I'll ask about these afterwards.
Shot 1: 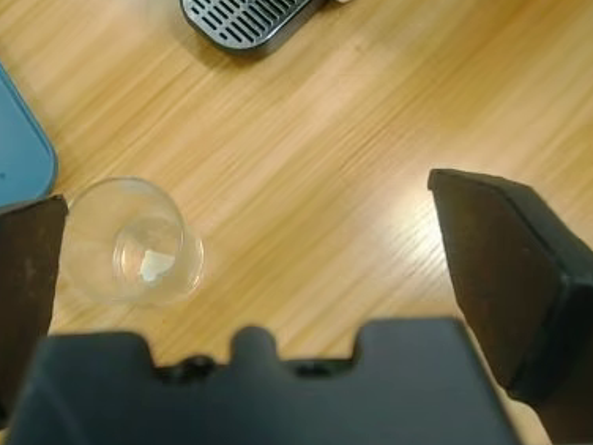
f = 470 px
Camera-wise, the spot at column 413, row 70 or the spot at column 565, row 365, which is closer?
the spot at column 565, row 365

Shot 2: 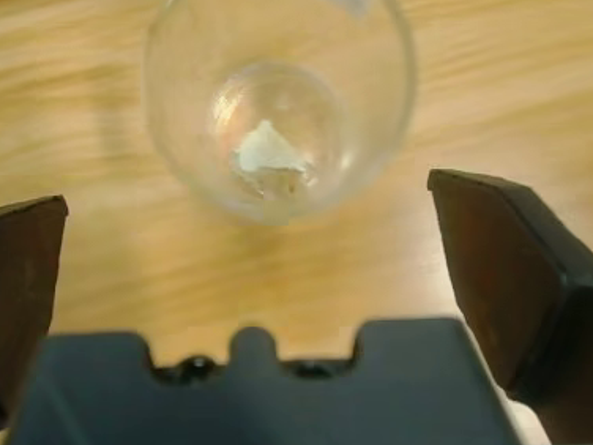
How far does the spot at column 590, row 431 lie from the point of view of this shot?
78 millimetres

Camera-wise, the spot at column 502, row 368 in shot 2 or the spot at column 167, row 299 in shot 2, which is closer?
the spot at column 502, row 368 in shot 2

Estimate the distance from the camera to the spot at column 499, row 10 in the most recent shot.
210 millimetres

